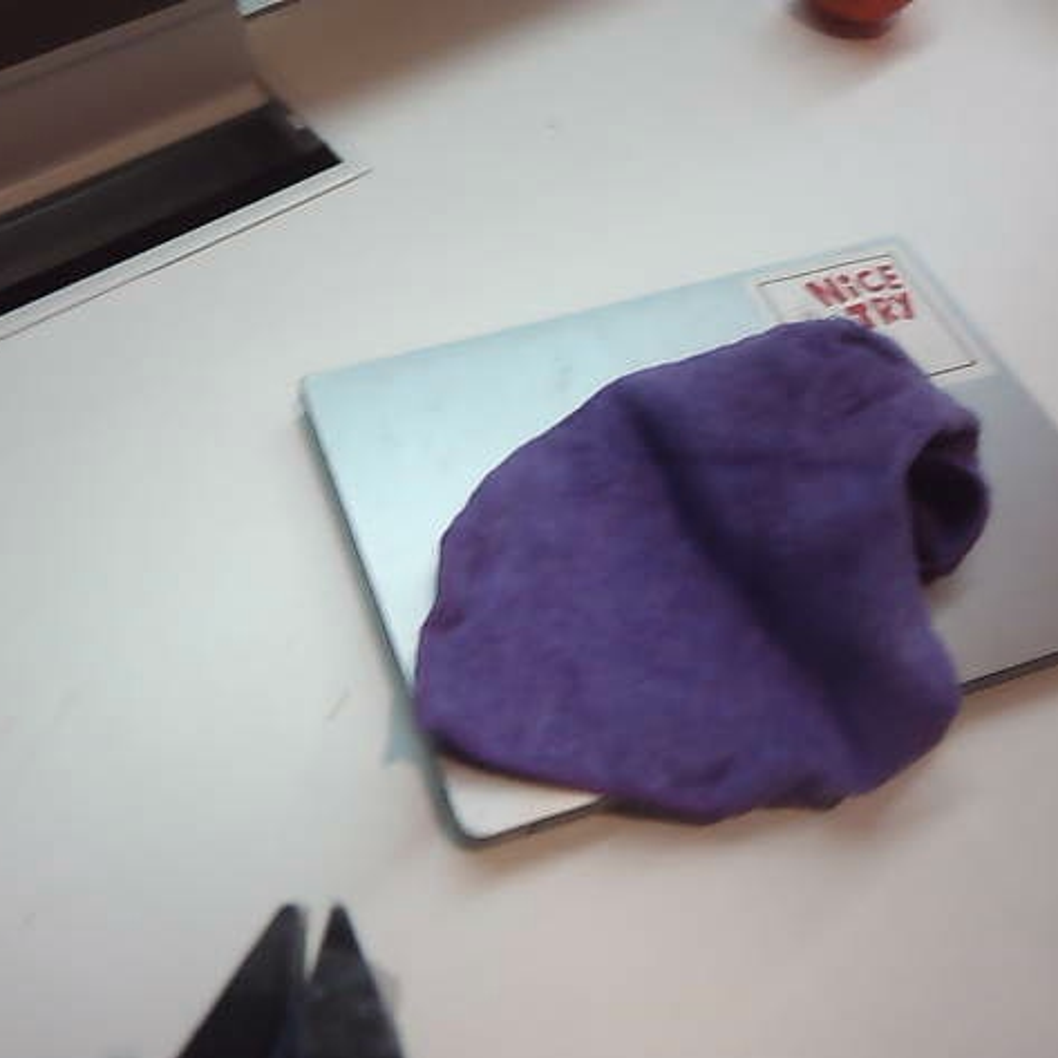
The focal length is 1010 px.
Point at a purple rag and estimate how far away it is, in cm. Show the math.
Location: (678, 625)
Endpoints: (668, 814), (738, 343)
Apparent size = sqrt((738 - 668)^2 + (814 - 343)^2) = 476 px
True size: about 19.4 cm
Depth = focal length * true size / apparent size = 1010 * 19.4 / 476 = 41.2 cm
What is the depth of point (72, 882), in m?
0.375
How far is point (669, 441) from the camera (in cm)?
41.8
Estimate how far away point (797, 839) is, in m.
0.389
